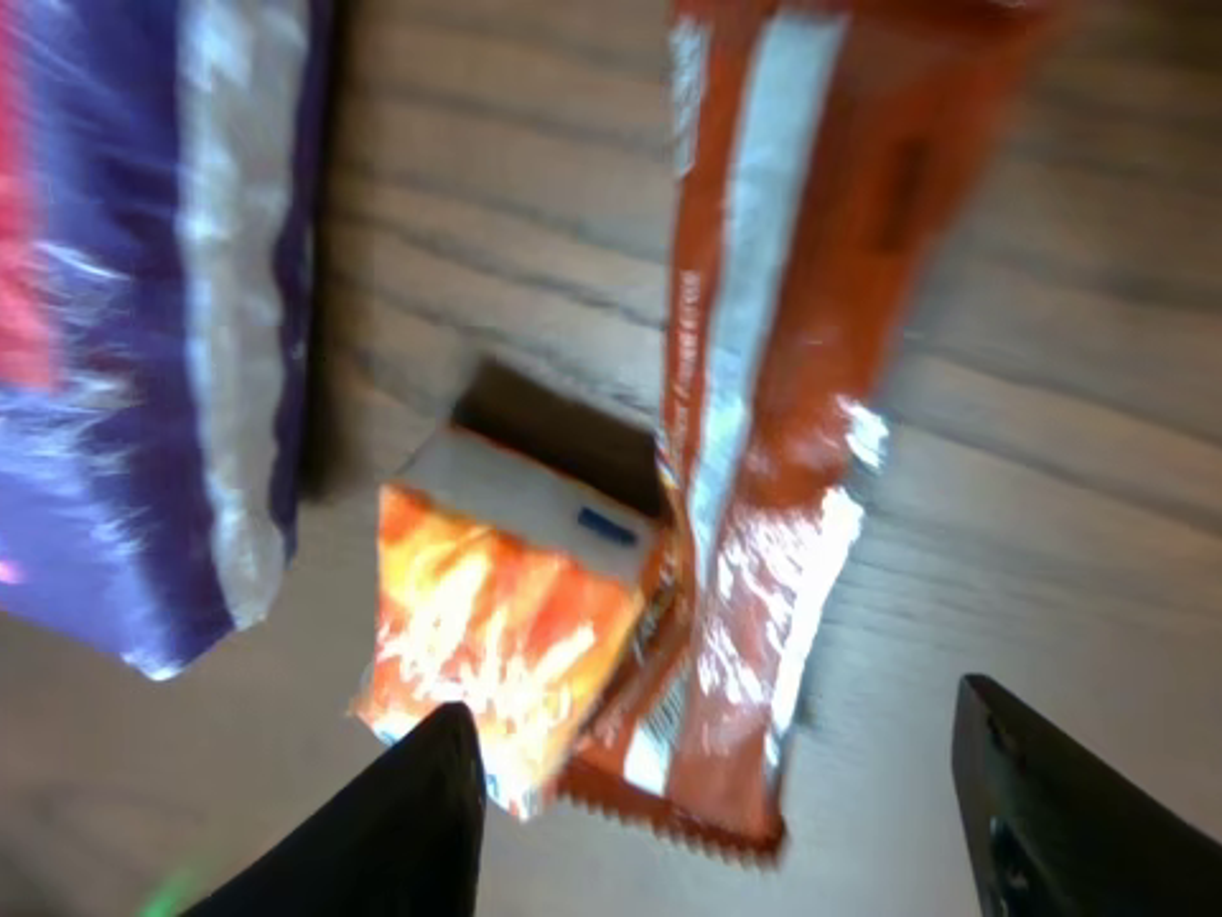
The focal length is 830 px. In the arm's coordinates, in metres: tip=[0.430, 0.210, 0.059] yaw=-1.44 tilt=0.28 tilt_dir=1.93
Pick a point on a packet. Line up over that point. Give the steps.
Packet: pixel (838, 92)
Where the gripper would land: (766, 548)
Offset right in the picture ≈ 0.005 m
Offset up in the picture ≈ 0.067 m
Picture right, in the arm's axes = (cos(yaw), sin(yaw)) = (cos(-1.44), sin(-1.44)) = (0.130, -0.991)
Picture up, in the arm's axes = (-sin(yaw), cos(yaw)) = (0.991, 0.130)
Move = offset right × picture right + offset up × picture up = 0.005 × (0.130, -0.991) + 0.067 × (0.991, 0.130) = (0.067, 0.004) m
New position = tip + move = (0.430, 0.210) + (0.067, 0.004) = (0.497, 0.214) m
Distance to move = √(0.067² + 0.004²) = 0.067 m
Lined up to begin with (within 0.02 m)? 0.067 ≥ 0.02, so no
